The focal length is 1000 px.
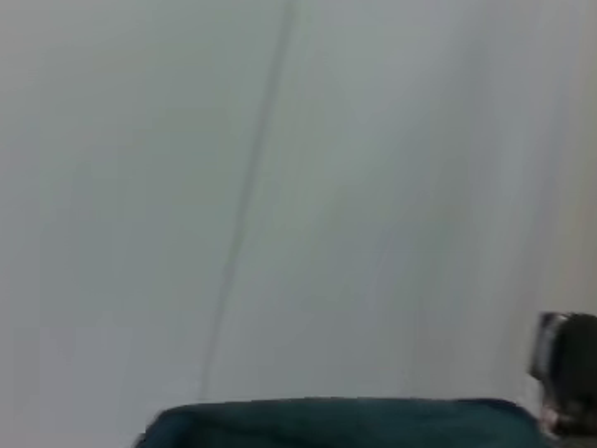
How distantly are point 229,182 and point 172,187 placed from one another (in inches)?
2.28

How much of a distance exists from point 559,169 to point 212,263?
0.63 metres

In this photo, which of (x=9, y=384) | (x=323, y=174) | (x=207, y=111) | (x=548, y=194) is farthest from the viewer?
(x=548, y=194)

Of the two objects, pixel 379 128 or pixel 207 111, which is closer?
pixel 207 111

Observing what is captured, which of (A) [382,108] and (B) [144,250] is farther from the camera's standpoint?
(A) [382,108]

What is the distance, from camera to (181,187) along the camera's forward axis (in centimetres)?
62.7

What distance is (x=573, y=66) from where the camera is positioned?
1.15 metres

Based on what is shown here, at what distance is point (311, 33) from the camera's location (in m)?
0.71

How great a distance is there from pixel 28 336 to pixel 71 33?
16.4 centimetres

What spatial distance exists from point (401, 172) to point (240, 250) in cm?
23.3

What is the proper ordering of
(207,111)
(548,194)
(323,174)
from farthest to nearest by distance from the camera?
(548,194), (323,174), (207,111)

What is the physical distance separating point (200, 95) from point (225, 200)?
0.266ft

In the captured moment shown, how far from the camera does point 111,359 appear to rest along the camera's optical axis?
0.60 metres

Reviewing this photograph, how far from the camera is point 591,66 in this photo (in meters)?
1.20

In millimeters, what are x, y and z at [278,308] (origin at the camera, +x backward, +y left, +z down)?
(-749, 15, 63)

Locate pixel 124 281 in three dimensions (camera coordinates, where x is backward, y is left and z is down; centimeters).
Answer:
(-59.8, 10.4, 3.5)

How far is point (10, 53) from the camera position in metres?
0.49

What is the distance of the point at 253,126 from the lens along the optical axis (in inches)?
26.72

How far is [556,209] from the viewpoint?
1192 millimetres

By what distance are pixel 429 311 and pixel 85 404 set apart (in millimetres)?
461

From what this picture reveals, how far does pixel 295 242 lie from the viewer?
75.4cm

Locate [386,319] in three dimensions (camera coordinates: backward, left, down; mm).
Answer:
(-902, -77, 85)

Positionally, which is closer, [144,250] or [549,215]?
[144,250]
